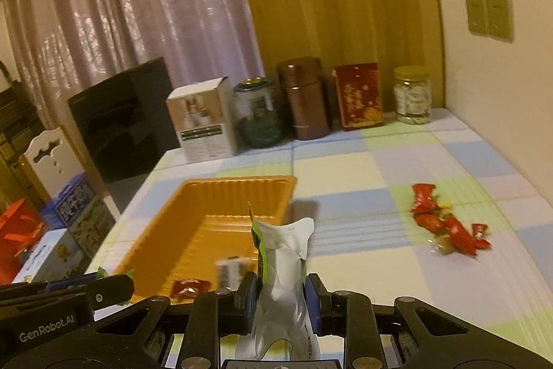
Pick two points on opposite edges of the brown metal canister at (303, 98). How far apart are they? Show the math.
Actual size ≈ 9.0 cm
Endpoints: (288, 102), (325, 94)
Size in the image = √((325 - 288)² + (102 - 94)²) = 38 px
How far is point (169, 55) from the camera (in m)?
1.43
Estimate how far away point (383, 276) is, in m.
0.34
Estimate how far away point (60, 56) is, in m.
1.32
